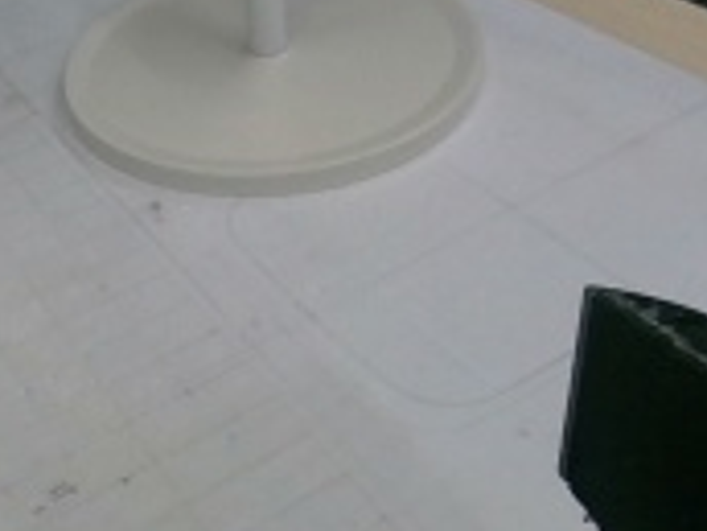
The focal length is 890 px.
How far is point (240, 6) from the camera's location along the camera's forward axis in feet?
1.616

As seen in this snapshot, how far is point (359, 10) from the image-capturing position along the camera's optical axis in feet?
1.582

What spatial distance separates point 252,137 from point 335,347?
4.83 inches

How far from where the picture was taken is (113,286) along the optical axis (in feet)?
1.129

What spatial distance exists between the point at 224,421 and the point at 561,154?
0.643 feet

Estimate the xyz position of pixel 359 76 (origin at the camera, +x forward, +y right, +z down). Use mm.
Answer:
(435, 1, -89)

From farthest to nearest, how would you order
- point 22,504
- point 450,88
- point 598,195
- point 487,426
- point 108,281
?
1. point 450,88
2. point 598,195
3. point 108,281
4. point 487,426
5. point 22,504

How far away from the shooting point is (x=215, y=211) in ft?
1.238

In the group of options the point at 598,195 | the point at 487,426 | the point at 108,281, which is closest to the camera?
the point at 487,426

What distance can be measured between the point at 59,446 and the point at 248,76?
22.0 centimetres

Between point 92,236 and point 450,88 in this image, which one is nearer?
point 92,236

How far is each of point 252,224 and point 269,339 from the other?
0.066m

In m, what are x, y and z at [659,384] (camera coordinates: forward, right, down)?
(0.092, 0.028, 0.012)

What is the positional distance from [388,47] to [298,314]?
6.98 inches

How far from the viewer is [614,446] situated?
0.100 metres

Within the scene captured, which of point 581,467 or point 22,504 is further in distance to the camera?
point 22,504

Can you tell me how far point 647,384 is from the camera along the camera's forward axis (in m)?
0.094

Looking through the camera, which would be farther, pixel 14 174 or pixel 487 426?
pixel 14 174

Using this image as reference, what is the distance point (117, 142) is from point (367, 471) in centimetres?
20.1

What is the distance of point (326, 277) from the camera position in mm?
347

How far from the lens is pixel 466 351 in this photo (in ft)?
1.050

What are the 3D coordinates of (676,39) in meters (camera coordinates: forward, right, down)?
(0.500, 0.158, -0.114)

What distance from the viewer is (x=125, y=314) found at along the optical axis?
331 mm
